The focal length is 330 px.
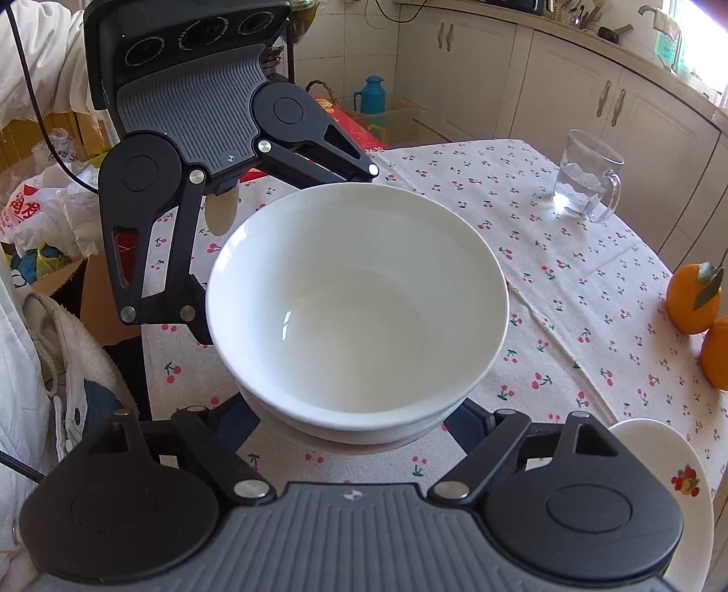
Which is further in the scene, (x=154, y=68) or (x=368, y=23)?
(x=368, y=23)

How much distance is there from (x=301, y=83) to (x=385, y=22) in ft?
1.853

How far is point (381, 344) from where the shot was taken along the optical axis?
0.135 meters

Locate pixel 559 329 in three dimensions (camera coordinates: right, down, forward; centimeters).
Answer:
(17.5, 1.3, 24.8)

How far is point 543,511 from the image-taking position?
0.045m

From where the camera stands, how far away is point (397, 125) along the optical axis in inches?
60.93

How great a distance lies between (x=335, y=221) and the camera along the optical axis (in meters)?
0.141

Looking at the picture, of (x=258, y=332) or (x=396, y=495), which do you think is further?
(x=258, y=332)

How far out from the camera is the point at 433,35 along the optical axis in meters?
1.176

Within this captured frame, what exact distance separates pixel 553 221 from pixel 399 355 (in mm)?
331

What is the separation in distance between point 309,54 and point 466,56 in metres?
0.753

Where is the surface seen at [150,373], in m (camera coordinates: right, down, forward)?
(-0.144, 0.043, 0.209)

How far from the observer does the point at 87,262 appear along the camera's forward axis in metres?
0.566

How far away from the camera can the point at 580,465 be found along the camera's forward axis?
55mm

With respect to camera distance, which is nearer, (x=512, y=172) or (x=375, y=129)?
(x=512, y=172)

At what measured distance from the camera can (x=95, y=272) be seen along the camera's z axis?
1.799 ft

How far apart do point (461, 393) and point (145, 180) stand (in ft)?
0.488

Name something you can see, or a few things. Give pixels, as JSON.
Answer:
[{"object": "glass mug", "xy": [587, 181]}]
